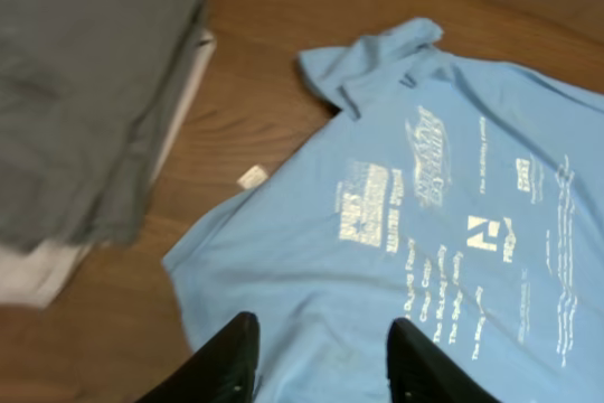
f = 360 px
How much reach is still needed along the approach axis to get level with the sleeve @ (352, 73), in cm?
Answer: roughly 35.7 cm
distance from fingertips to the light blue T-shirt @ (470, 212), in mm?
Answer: roughly 382 mm
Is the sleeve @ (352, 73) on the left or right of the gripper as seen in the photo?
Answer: right
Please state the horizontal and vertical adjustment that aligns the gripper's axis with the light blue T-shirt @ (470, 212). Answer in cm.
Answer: 17.3 cm right and 12.9 cm down
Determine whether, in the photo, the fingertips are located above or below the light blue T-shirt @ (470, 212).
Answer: below
